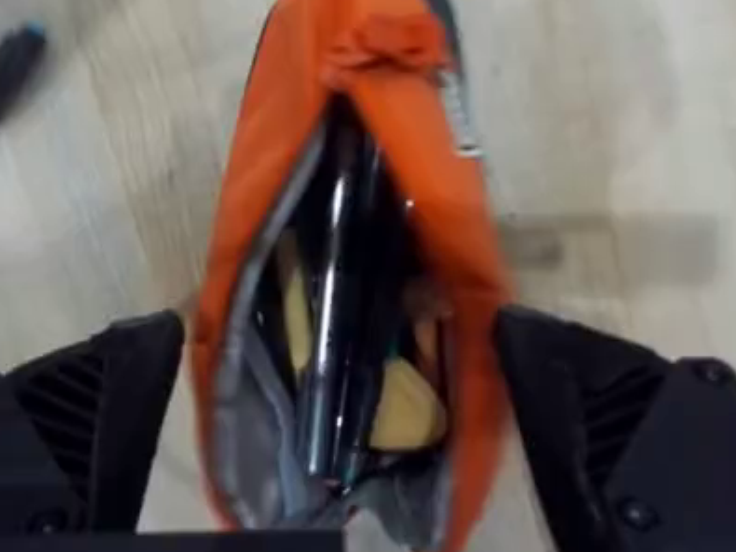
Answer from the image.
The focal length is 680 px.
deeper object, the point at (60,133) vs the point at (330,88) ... point at (60,133)
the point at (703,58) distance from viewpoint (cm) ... 29
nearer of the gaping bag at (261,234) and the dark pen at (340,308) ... gaping bag
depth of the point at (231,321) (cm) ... 21
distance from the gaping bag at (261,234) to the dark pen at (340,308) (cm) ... 5
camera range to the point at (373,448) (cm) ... 28
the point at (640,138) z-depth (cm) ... 29
